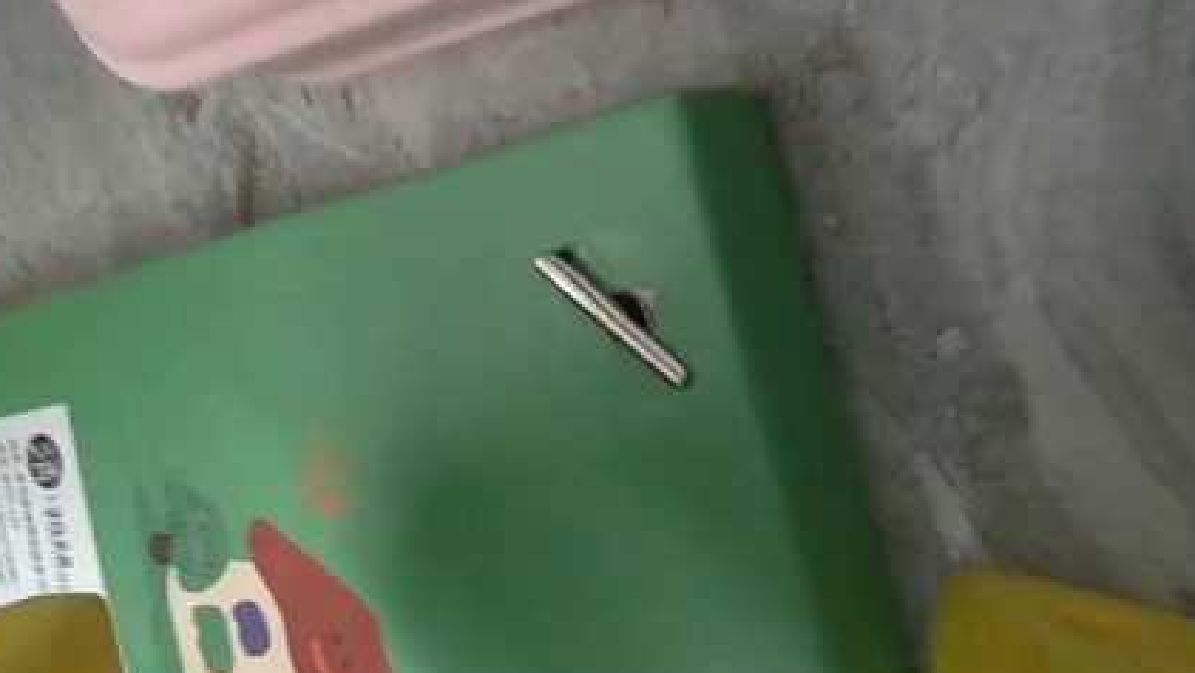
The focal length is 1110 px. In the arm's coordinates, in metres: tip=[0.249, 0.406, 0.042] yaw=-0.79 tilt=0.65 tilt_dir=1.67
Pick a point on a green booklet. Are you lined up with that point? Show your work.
Green booklet: pixel (509, 526)
Where the gripper would land, going straight down: (558, 606)
Error right in the image ~ -0.005 m
Error up in the image ~ 0.006 m
Image right, in the arm's axes = (cos(yaw), sin(yaw)) = (cos(-0.79), sin(-0.79)) = (0.704, -0.710)
Image up, in the arm's axes = (-sin(yaw), cos(yaw)) = (0.710, 0.704)
Move = error right * image right + error up * image up = -0.005 * (0.704, -0.710) + 0.006 * (0.710, 0.704) = (0.001, 0.008) m
New position = tip + move = (0.249, 0.406) + (0.001, 0.008) = (0.250, 0.414) m
Distance to move = sqrt(0.001**2 + 0.008**2) = 0.008 m
Lined up (within 0.02 m)? 0.008 < 0.02, so yes
